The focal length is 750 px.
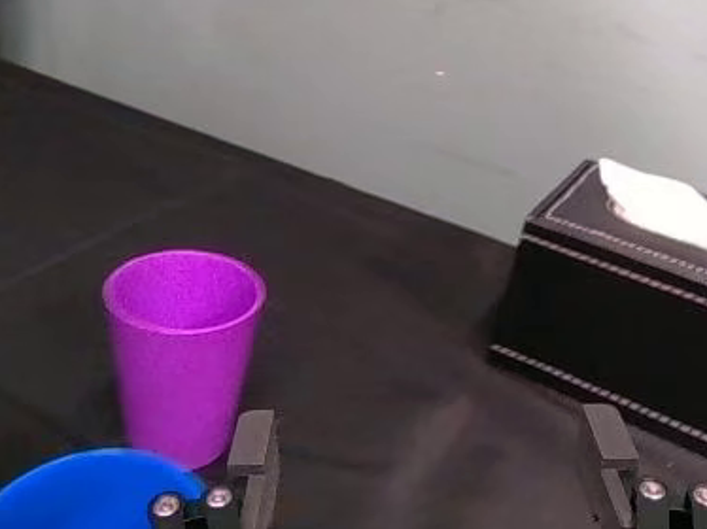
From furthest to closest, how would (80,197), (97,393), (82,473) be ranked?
(80,197), (97,393), (82,473)

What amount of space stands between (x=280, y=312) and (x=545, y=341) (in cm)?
15.6

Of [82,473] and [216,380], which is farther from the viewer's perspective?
[216,380]

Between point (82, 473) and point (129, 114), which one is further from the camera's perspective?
point (129, 114)

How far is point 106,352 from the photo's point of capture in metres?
0.401

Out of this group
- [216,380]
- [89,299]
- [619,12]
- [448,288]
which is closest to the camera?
[216,380]

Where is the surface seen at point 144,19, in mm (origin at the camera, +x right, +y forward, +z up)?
(-291, 1023, 342)

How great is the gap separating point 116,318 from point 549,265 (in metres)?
0.220

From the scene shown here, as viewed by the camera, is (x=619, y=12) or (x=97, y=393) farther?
(x=619, y=12)

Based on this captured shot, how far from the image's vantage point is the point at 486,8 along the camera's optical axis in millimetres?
766

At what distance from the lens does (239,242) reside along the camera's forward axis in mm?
519

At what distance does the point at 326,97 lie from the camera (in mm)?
912

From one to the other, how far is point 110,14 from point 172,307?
83.7 cm

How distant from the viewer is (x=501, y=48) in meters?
0.773

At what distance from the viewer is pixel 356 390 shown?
400 millimetres

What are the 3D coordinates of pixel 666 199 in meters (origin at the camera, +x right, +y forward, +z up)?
(0.174, 0.405, 0.036)

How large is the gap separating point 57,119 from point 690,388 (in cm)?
55.4

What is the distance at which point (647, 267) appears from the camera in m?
0.365

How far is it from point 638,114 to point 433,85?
22.7 centimetres

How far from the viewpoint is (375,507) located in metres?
0.334

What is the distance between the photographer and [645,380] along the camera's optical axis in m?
0.390

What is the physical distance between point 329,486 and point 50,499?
0.139 metres

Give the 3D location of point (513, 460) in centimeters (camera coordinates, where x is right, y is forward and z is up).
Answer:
(7.8, 36.9, -9.5)
